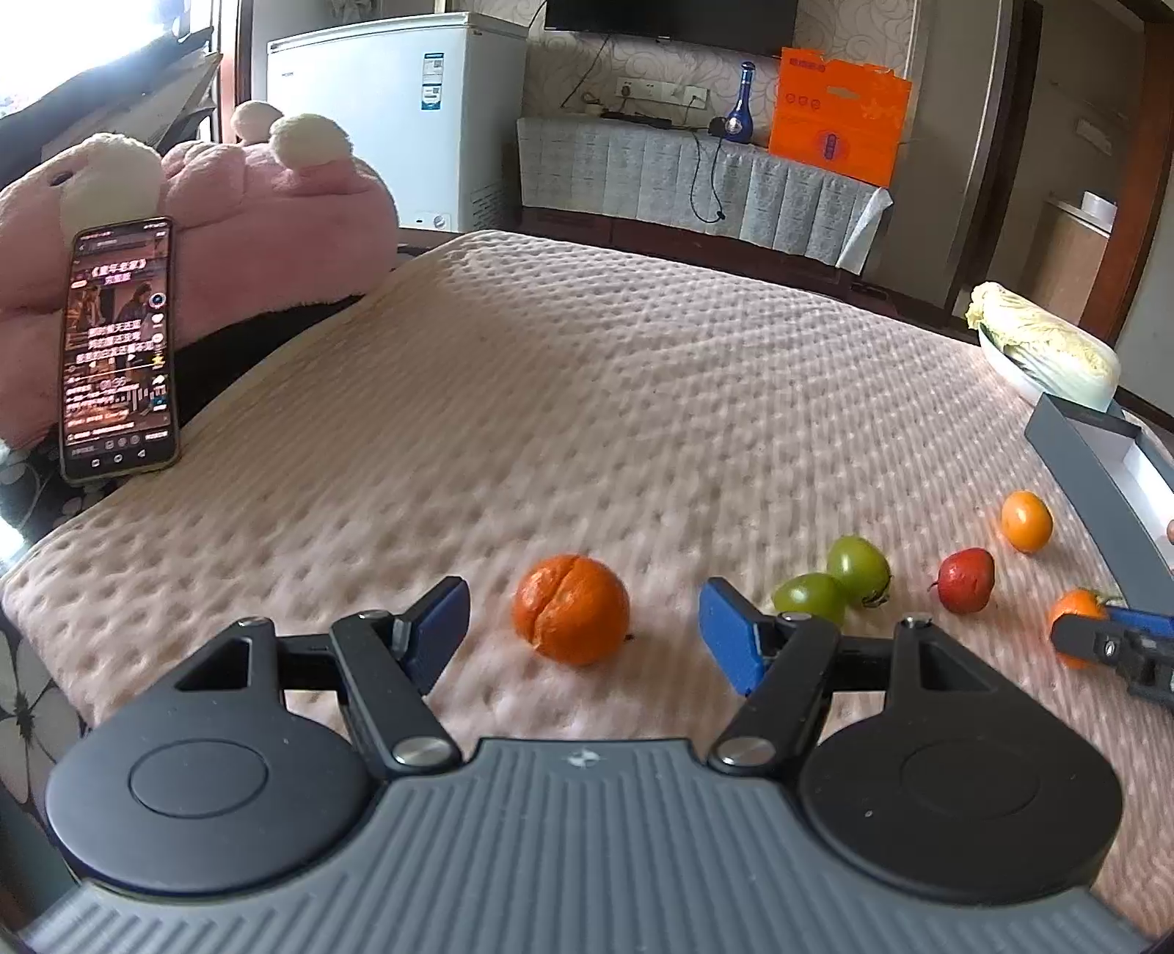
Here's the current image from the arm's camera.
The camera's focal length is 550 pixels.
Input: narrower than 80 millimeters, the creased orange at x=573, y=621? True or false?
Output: True
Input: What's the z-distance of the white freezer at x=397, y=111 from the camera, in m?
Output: 1.424 meters
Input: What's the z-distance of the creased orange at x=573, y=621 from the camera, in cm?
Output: 17.3 centimeters
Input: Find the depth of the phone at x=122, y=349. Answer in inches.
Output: 8.9 inches
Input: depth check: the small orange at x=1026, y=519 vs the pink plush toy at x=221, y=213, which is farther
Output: The pink plush toy
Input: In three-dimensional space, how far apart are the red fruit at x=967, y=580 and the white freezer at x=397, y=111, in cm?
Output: 186.6 centimeters
